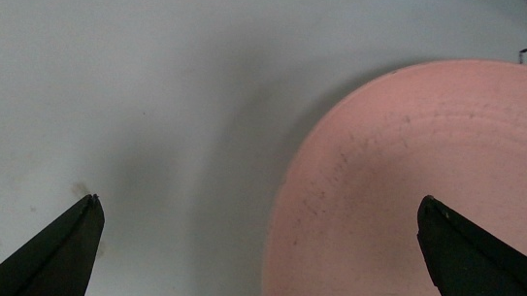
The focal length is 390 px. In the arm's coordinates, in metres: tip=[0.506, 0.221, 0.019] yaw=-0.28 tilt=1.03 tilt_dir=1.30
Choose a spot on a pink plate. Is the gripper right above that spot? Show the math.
Pink plate: at (437, 128)
Where the gripper would land: (231, 260)
Offset right in the picture ≈ 0.110 m
Offset up in the picture ≈ 0.066 m
Picture right, in the arm's axes = (cos(yaw), sin(yaw)) = (cos(-0.28), sin(-0.28)) = (0.961, -0.276)
Picture up, in the arm's axes = (-sin(yaw), cos(yaw)) = (0.276, 0.961)
Move = offset right × picture right + offset up × picture up = 0.110 × (0.961, -0.276) + 0.066 × (0.276, 0.961) = (0.124, 0.033) m
Target = tip + move = (0.506, 0.221) + (0.124, 0.033) = (0.630, 0.254) m
Length of the move = √(0.124² + 0.033²) = 0.128 m
Lined up (within 0.02 m)? 0.128 ≥ 0.02, so no
